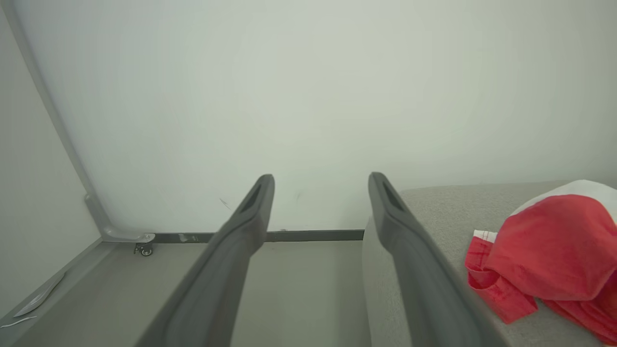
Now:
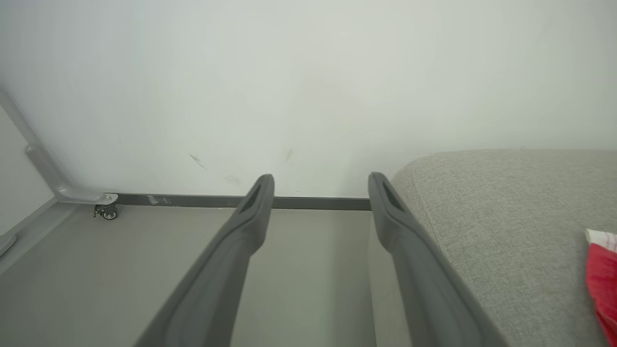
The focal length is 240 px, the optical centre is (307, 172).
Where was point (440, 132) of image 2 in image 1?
[412, 174]
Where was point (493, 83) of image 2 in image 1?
[444, 138]
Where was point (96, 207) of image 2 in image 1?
[136, 245]
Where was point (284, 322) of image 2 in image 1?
[298, 331]
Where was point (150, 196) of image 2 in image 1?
[181, 235]
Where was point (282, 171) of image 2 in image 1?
[292, 208]
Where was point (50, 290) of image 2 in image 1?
[99, 315]
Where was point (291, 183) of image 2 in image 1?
[299, 218]
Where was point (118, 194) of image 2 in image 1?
[155, 234]
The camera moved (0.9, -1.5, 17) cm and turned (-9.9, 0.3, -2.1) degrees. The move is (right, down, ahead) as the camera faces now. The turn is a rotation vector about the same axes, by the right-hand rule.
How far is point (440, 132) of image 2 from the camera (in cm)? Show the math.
In image 1: (412, 174)
Lens distortion: small
Without the rotation = (412, 174) rotated by (9.9, -0.3, 2.1) degrees = (412, 136)
Disparity in x = 412 - 440 = -28 px
Pixels from centre = 412 - 307 = 105 px
Depth = (focal length * move right - pixels from centre * move ahead) / disparity = (240 * 0.9 - 105 * 17) / (-28) = (216 - 1785) / (-28) = -1569 / (-28) = 56.0 cm
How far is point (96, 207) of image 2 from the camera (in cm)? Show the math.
In image 1: (136, 245)
Lens distortion: too large to triangulate
Estimated depth ~ 71.8 cm
